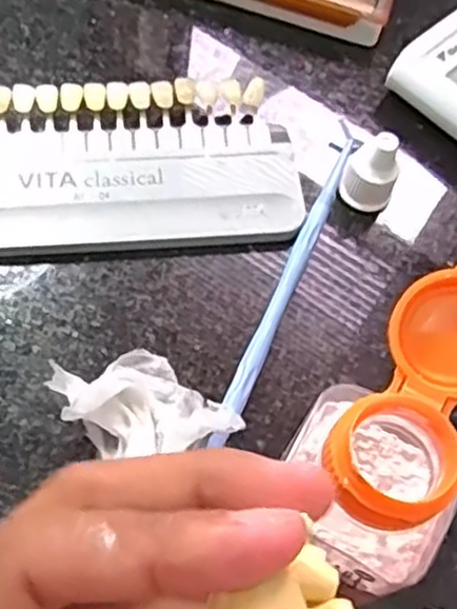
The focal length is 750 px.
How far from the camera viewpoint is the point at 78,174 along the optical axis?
265 millimetres

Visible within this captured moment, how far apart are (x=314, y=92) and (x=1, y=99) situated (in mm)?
119

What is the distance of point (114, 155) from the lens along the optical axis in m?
0.272

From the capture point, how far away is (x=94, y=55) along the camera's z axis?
0.301 meters

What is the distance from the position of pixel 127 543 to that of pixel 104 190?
169mm

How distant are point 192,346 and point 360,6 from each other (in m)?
0.158

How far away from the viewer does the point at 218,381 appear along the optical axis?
0.240 meters

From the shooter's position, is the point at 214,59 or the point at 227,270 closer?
the point at 227,270

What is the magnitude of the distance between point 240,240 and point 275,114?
0.188 ft

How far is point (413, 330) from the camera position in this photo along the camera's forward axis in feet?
0.599

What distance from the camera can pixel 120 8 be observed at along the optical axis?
314mm

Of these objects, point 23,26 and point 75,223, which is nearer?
point 75,223

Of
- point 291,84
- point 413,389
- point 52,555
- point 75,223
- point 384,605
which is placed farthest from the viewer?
point 291,84

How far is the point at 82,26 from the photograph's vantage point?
30.7cm

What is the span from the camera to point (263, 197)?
0.885 ft

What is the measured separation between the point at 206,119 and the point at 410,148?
0.260 ft

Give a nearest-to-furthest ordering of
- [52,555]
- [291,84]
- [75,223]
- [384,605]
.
[52,555]
[384,605]
[75,223]
[291,84]

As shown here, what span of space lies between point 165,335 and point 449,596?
11.7cm

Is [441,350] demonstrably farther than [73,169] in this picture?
No

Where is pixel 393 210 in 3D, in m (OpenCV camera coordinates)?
(0.060, -0.034, 0.284)

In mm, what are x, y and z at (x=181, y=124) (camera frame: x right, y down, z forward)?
(-18, -66, 283)

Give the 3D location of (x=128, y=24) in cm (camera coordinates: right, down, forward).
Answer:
(-4.1, -11.2, 31.1)

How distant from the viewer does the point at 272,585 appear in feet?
0.393
